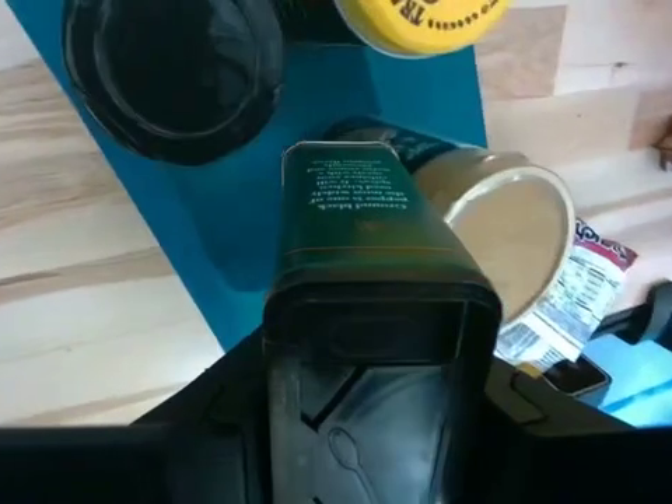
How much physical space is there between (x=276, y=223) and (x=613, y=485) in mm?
197

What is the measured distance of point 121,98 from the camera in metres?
0.09

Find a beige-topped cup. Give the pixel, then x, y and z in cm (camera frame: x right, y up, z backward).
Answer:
[517, 231], at (5.5, 0.6, -14.2)

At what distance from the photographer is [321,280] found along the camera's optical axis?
6.1 cm

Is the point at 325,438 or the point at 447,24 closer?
the point at 325,438

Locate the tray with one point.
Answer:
(209, 238)

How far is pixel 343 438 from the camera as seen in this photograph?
0.226 ft

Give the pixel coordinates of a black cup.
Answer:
(174, 63)

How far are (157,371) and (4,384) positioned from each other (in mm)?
71

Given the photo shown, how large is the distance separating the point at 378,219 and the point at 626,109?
0.29m

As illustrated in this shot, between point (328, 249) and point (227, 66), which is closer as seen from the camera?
point (328, 249)

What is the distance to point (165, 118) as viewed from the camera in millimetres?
96

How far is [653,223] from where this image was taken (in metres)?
0.36

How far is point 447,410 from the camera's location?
0.07 meters

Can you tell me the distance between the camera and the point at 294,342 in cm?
6.2

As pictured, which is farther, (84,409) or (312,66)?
(84,409)

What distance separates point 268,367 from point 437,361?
0.02m

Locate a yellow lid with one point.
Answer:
(419, 14)

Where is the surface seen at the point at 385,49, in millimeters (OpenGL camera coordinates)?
(12, 48, -109)

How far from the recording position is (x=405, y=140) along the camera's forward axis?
0.16 m

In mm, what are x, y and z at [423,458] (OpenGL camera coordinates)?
(14, -32, -71)
